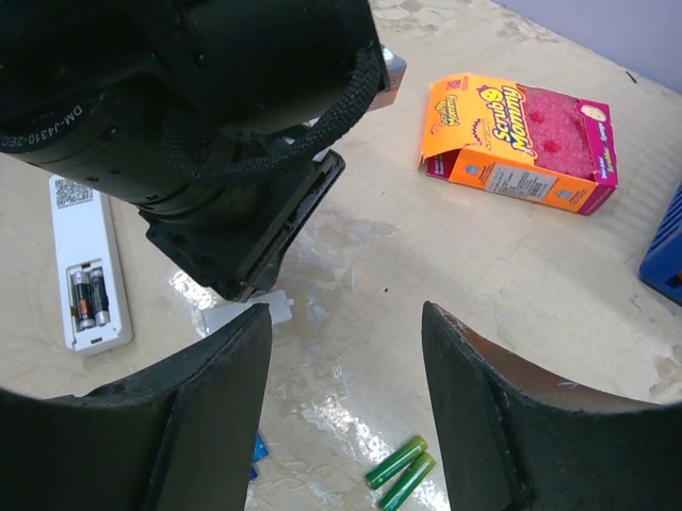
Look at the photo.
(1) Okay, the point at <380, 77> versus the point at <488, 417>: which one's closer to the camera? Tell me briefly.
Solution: The point at <488, 417> is closest.
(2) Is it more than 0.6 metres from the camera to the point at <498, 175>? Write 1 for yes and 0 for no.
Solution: 0
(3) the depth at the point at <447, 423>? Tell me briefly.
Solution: The point at <447, 423> sits about 0.110 metres away.
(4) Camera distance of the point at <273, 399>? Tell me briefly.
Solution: About 0.278 metres.
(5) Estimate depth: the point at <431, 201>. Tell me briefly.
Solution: 0.366 metres, roughly.
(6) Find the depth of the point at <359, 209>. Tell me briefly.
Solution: The point at <359, 209> sits about 0.357 metres away.
